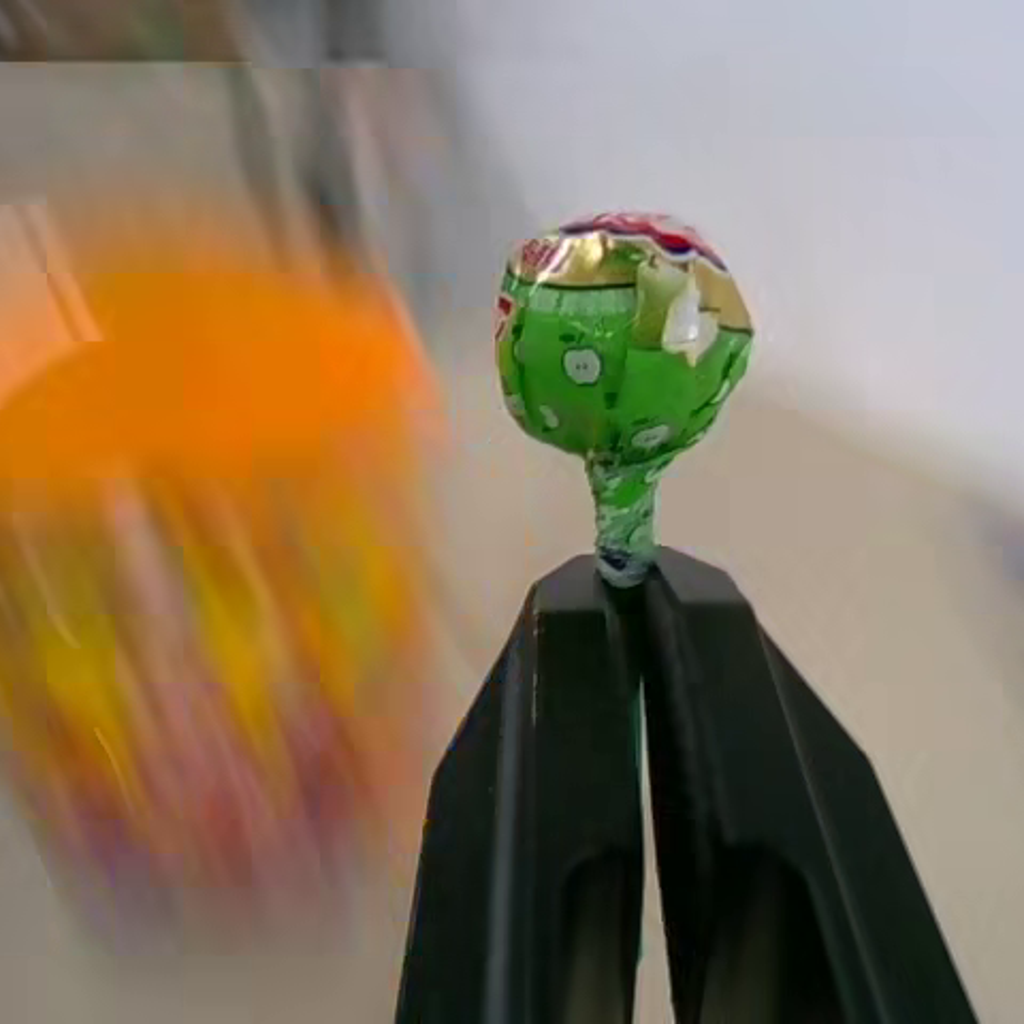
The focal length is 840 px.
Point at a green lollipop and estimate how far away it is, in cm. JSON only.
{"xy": [624, 359], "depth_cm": 7.6}
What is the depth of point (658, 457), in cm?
8.4
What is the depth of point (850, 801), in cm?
6.4
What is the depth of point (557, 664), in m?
0.07
